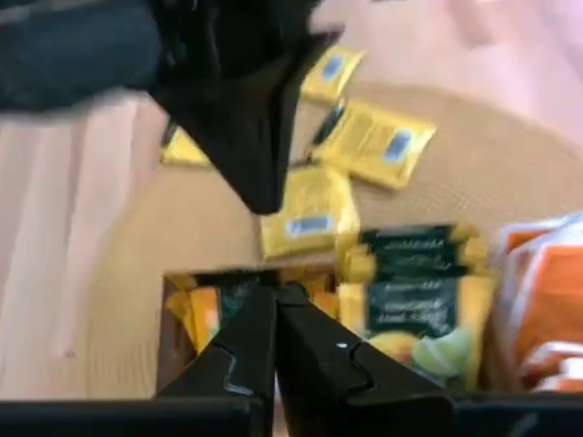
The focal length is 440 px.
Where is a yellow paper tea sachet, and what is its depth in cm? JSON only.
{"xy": [369, 141], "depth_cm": 31.7}
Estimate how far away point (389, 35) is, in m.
0.373
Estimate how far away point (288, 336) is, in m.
0.083
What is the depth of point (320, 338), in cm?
7.6
